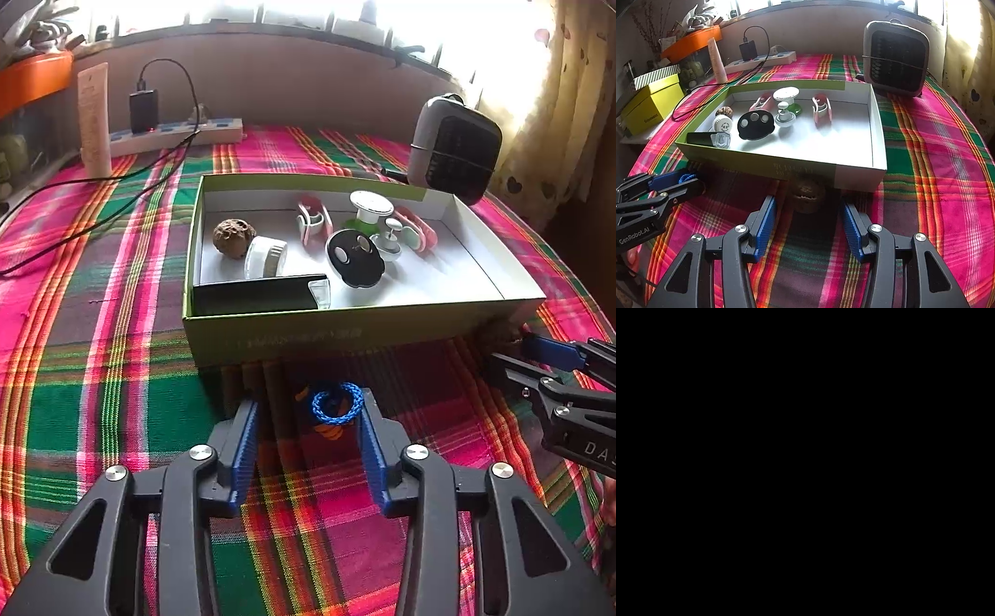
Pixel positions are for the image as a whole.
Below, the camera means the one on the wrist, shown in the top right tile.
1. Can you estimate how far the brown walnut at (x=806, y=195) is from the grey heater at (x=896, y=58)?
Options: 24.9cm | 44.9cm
24.9cm
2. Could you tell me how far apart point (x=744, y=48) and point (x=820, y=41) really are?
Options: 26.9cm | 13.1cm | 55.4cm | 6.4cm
26.9cm
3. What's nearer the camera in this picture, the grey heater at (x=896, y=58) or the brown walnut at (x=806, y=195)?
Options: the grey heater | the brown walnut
the brown walnut
